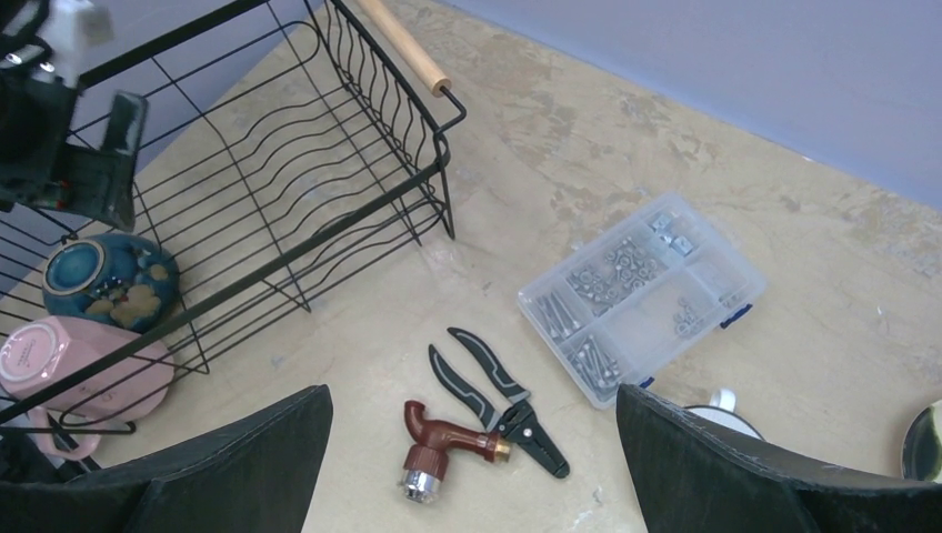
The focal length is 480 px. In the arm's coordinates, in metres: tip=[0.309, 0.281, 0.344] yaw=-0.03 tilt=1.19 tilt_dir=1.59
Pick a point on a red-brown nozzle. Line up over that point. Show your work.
Red-brown nozzle: pixel (440, 435)
Going straight down, the gripper lands at: (510, 470)
Error right in the image ≈ -0.062 m
Error up in the image ≈ 0.028 m
Image right, in the arm's axes = (cos(yaw), sin(yaw)) = (cos(-0.03), sin(-0.03)) = (1.000, -0.030)
Image up, in the arm's axes = (-sin(yaw), cos(yaw)) = (0.030, 1.000)
Move = error right × image right + error up × image up = -0.062 × (1.000, -0.030) + 0.028 × (0.030, 1.000) = (-0.061, 0.030) m
New position = tip + move = (0.309, 0.281) + (-0.061, 0.030) = (0.248, 0.311) m
Distance to move = √((-0.061)² + 0.030²) = 0.068 m
Lined up before the move (within 0.02 m)? 0.068 ≥ 0.02, so no
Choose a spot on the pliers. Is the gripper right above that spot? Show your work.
Pliers: pixel (518, 426)
Going straight down, the gripper lands at: (510, 470)
Error right in the image ≈ 0.008 m
Error up in the image ≈ 0.037 m
Image right, in the arm's axes = (cos(yaw), sin(yaw)) = (cos(-0.03), sin(-0.03)) = (1.000, -0.030)
Image up, in the arm's axes = (-sin(yaw), cos(yaw)) = (0.030, 1.000)
Move = error right × image right + error up × image up = 0.008 × (1.000, -0.030) + 0.037 × (0.030, 1.000) = (0.009, 0.037) m
New position = tip + move = (0.309, 0.281) + (0.009, 0.037) = (0.318, 0.318) m
Distance to move = √(0.009² + 0.037²) = 0.038 m
Lined up (within 0.02 m)? 0.038 ≥ 0.02, so no
